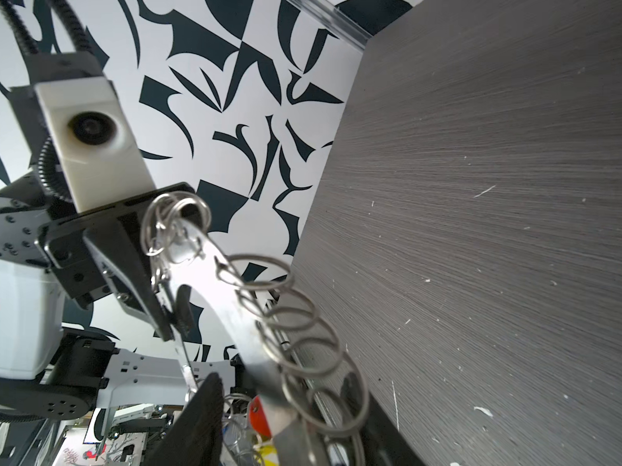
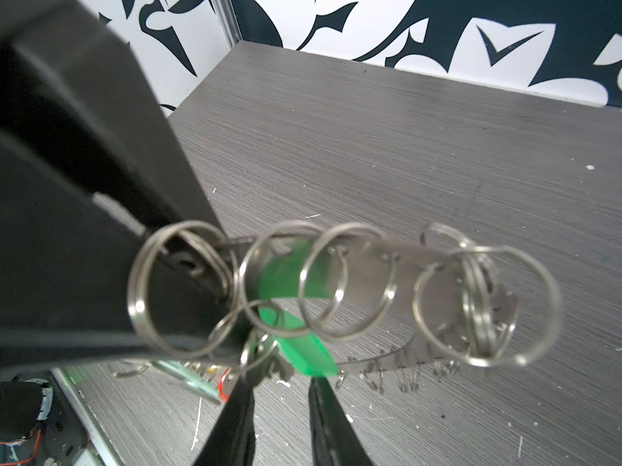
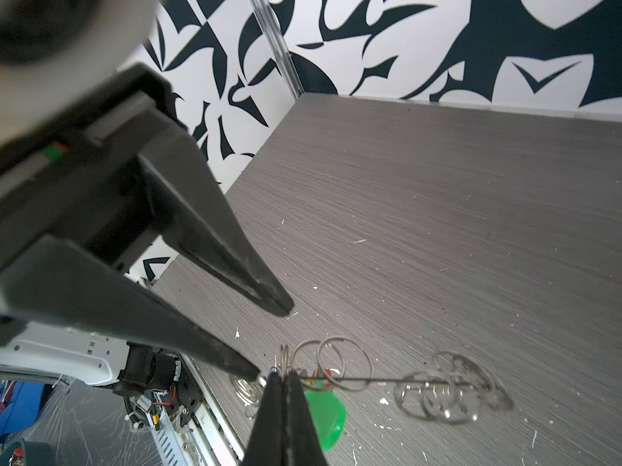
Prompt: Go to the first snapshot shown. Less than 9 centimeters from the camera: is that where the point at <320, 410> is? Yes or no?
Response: Yes

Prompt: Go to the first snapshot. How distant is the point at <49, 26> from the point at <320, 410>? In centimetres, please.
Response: 77.7 centimeters

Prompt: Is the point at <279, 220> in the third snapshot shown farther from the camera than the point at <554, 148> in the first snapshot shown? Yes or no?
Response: Yes

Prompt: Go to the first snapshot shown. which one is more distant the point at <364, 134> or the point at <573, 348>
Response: The point at <364, 134>

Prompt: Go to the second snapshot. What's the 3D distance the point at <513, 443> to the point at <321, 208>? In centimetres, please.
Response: 31.3 centimeters

